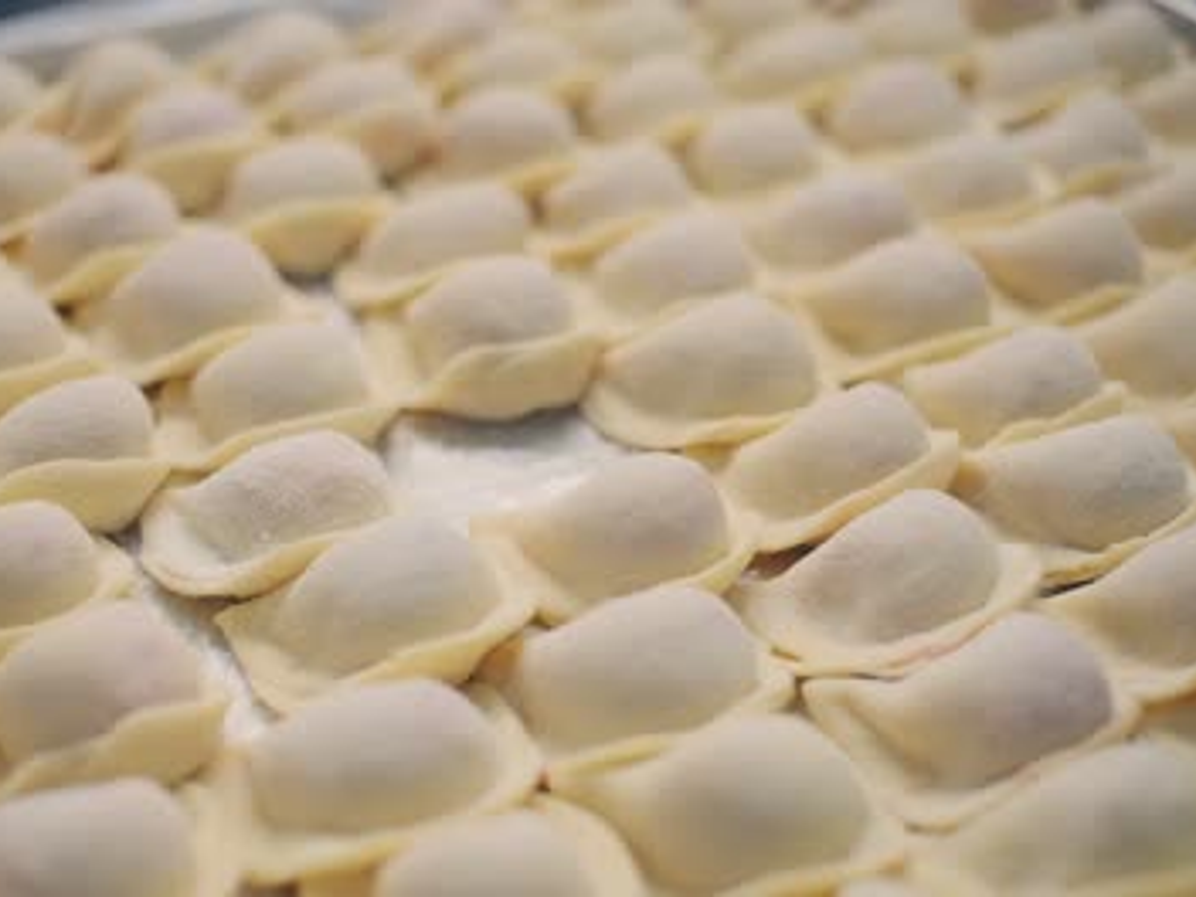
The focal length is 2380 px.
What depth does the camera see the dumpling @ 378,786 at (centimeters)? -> 43.9 cm
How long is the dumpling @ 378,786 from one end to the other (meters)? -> 0.055 m
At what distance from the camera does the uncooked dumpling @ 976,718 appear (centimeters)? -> 45.3 cm
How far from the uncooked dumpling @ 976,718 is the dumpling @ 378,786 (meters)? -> 0.114 m
